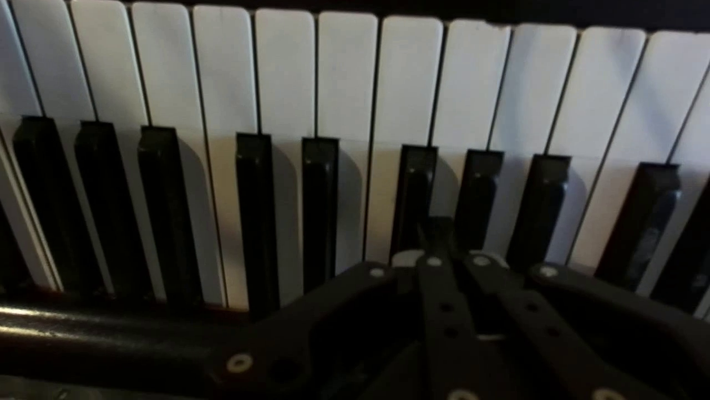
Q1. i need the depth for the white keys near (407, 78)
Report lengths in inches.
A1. 6.2 inches

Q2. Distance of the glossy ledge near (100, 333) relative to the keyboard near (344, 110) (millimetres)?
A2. 163 millimetres

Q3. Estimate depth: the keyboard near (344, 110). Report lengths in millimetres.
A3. 164 millimetres

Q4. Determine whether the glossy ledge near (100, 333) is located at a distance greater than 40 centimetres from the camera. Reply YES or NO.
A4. NO

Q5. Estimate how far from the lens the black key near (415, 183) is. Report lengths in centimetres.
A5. 16.7 centimetres

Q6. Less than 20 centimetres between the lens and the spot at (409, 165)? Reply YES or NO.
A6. YES

